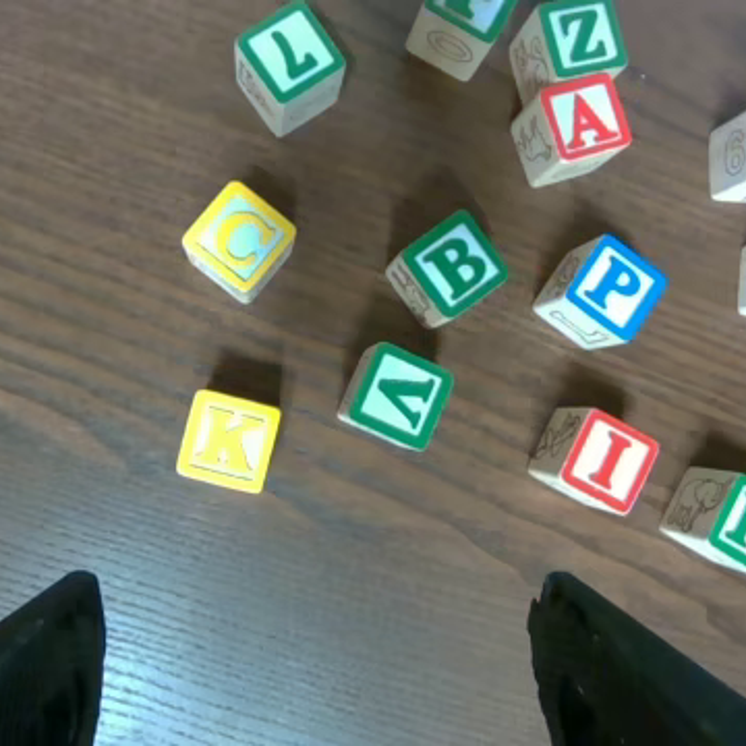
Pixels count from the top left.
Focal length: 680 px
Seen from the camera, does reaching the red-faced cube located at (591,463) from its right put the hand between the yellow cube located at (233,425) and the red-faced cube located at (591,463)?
No
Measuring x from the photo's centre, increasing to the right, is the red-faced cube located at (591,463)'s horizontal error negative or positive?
Positive
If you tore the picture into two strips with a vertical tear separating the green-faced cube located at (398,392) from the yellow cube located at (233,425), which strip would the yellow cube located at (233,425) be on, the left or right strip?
Left
